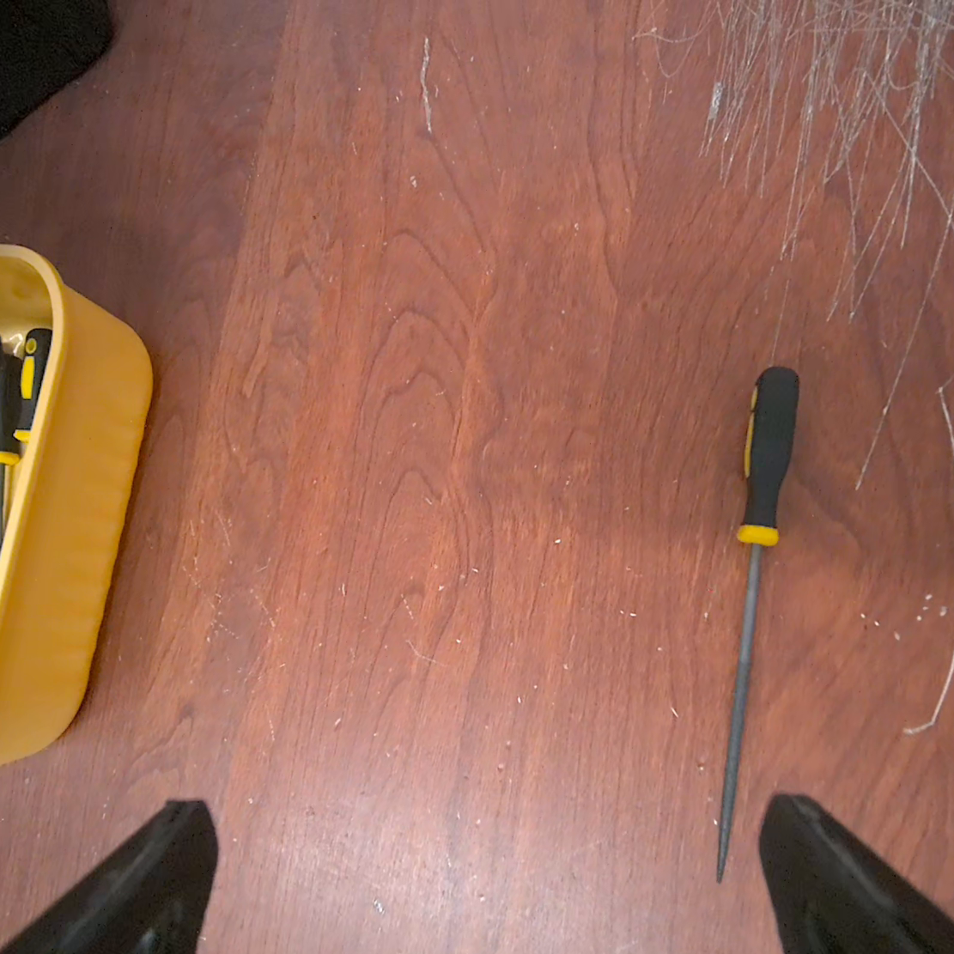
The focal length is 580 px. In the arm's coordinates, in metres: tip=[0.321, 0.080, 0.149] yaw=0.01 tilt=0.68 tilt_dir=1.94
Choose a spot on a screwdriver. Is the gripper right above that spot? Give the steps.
Screwdriver: at (768, 452)
Going straight down, the gripper lands at: (593, 706)
Gap right in the picture: about 0.067 m
Gap up in the picture: about 0.087 m
Picture right, in the arm's axes = (cos(yaw), sin(yaw)) = (cos(0.01), sin(0.01)) = (1.000, 0.010)
Picture up, in the arm's axes = (-sin(yaw), cos(yaw)) = (-0.010, 1.000)
Move = gap right * picture right + gap up * picture up = 0.067 * (1.000, 0.010) + 0.087 * (-0.010, 1.000) = (0.066, 0.088) m
Target = tip + move = (0.321, 0.080) + (0.066, 0.088) = (0.387, 0.168) m
Length of the move = sqrt(0.066^2 + 0.088^2) = 0.110 m
Lined up (within 0.02 m)? 0.110 >= 0.02, so no
